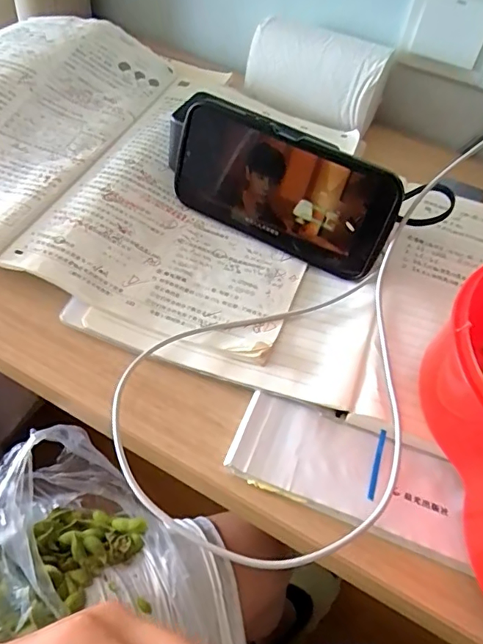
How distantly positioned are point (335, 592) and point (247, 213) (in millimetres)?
794

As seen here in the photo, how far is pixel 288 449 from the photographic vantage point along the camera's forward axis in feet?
0.933

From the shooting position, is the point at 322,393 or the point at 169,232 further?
the point at 169,232

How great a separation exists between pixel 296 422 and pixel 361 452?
0.134ft

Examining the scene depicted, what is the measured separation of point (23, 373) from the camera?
0.311 m

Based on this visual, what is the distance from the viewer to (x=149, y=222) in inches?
14.90

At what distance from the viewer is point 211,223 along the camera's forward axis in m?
0.392

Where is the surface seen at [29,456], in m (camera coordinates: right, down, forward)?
(-0.170, 0.108, 0.396)

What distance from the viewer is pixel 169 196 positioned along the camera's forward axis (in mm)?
399

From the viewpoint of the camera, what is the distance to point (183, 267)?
36.1 cm

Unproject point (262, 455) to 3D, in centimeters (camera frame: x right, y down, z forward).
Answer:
(1.2, 7.6, 28.1)

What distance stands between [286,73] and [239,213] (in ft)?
0.641

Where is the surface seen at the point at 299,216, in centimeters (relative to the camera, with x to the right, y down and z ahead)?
(4.2, -7.7, 35.8)

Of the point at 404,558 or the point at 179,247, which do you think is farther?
the point at 179,247

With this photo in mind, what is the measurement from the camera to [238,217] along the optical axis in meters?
0.376

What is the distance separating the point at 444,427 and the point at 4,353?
10.74 inches

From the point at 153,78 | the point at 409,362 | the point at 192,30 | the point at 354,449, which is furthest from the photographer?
the point at 192,30

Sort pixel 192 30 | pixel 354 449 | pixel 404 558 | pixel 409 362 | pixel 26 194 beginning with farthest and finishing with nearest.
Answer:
pixel 192 30
pixel 26 194
pixel 409 362
pixel 354 449
pixel 404 558

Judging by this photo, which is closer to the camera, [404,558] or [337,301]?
[404,558]

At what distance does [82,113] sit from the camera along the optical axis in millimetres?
434

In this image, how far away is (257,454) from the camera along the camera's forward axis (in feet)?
0.921

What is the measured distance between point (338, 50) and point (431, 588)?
1.450 feet

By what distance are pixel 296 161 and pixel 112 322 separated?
16.8 cm
